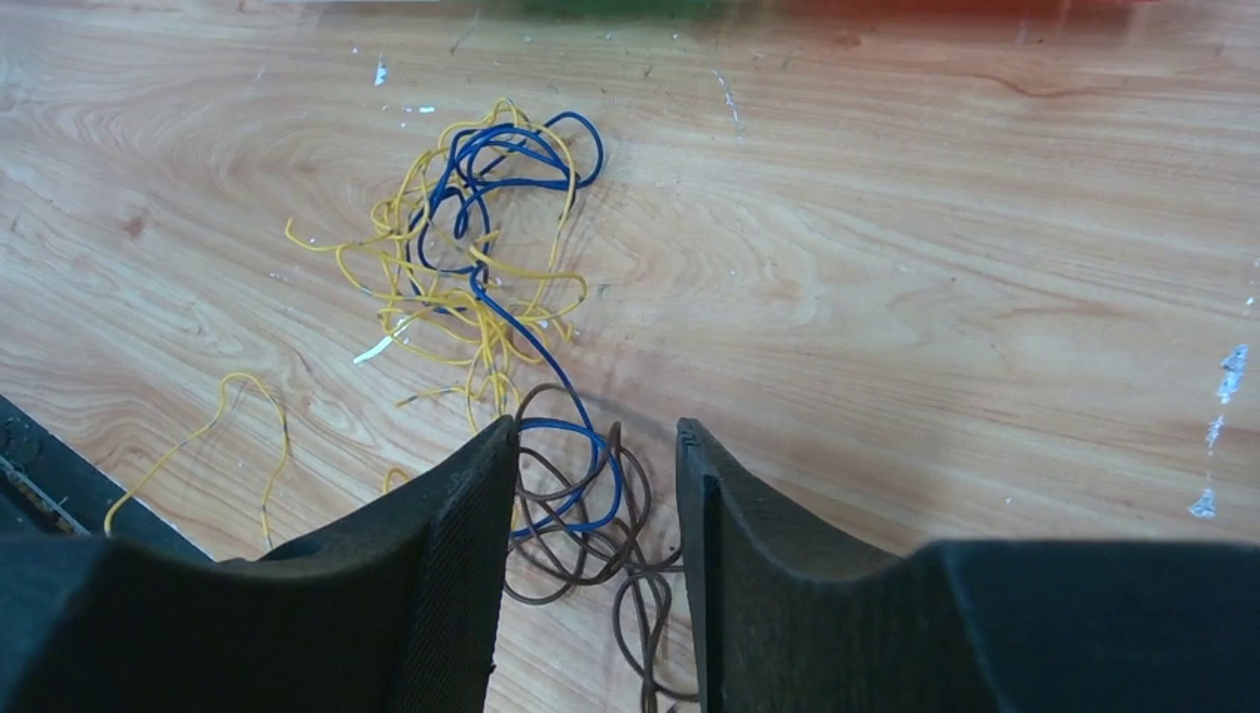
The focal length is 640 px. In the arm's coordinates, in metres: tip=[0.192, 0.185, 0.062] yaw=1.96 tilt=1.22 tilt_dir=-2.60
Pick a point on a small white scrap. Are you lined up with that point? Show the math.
Small white scrap: at (1205, 505)
Going straight down, the gripper lands at: (671, 468)
Gap right in the picture ≈ 0.129 m
Gap up in the picture ≈ -0.016 m
Picture right, in the arm's axes = (cos(yaw), sin(yaw)) = (cos(1.96), sin(1.96)) = (-0.379, 0.925)
Picture up, in the arm's axes = (-sin(yaw), cos(yaw)) = (-0.925, -0.379)
Move = gap right × picture right + gap up × picture up = 0.129 × (-0.379, 0.925) + (-0.016) × (-0.925, -0.379) = (-0.034, 0.125) m
Goal = tip + move = (0.192, 0.185) + (-0.034, 0.125) = (0.158, 0.310) m
Distance to move = √((-0.034)² + 0.125²) = 0.130 m
Lined up (within 0.02 m)? 0.130 ≥ 0.02, so no
